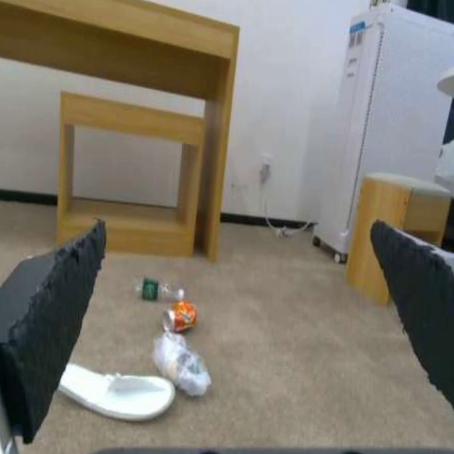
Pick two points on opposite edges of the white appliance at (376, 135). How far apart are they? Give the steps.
Real size ≈ 58.2 cm
Edges: (335, 125), (439, 151)
Size in the image = √((439 − 335)² + (151 − 125)²) = 107 px
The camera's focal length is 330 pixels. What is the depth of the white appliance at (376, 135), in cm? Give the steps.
Depth = focal length × real size ÷ size in the image = 330 × 58.2 ÷ 107 = 179.5 cm
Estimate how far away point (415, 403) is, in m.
0.88
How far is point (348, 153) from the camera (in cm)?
178.7
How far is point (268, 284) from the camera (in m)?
1.41
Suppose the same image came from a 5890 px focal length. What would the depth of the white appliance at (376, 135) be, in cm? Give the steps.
Depth = focal length × real size ÷ size in the image = 5890 × 58.2 ÷ 107 = 3203.7 cm
